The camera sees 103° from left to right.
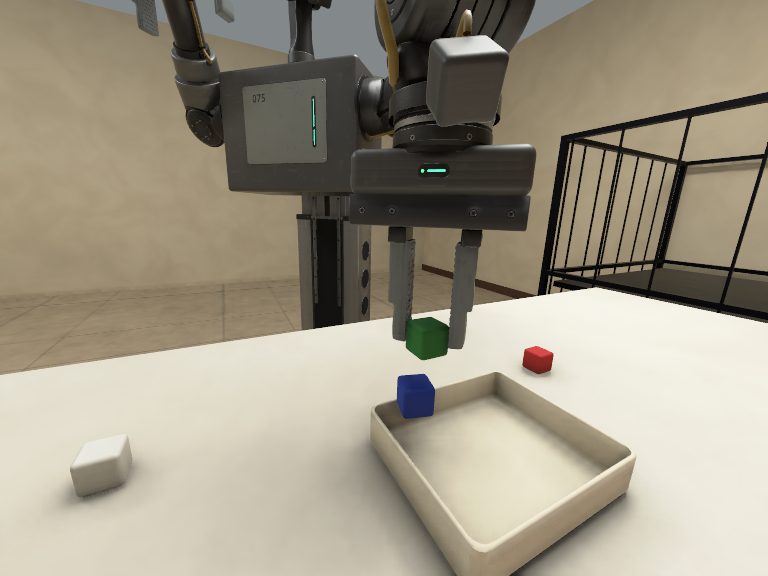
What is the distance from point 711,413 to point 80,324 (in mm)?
3432

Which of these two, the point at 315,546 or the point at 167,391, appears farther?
the point at 167,391

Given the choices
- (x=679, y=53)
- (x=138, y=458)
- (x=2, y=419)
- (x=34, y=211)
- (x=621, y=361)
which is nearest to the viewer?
(x=138, y=458)

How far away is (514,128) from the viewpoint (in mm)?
3366

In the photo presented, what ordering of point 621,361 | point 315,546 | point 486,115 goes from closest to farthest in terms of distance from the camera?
point 486,115 → point 315,546 → point 621,361

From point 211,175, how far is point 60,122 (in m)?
1.268

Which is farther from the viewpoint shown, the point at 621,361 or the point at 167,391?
the point at 621,361

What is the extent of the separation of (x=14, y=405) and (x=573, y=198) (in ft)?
11.382

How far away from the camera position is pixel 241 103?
0.717m

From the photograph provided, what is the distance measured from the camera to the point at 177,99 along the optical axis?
324.0 cm

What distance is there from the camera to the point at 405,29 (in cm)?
16.5

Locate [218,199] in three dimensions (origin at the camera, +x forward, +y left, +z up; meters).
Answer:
(3.610, 1.947, 1.041)

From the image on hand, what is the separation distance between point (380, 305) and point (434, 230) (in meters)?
2.154

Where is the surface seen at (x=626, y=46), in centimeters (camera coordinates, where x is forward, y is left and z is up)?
(240.8, -190.3, 189.5)

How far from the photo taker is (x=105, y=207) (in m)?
3.170

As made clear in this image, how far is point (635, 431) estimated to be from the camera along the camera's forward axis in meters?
0.263

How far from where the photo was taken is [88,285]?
127.81 inches

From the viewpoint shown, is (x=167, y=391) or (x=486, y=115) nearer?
(x=486, y=115)

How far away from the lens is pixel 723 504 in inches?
7.75

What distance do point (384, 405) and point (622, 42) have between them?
3534 mm

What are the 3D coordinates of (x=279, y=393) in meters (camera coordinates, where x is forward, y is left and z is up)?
(0.303, 0.103, -0.104)

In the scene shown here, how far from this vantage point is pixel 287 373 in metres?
0.340

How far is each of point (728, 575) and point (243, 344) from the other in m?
0.449
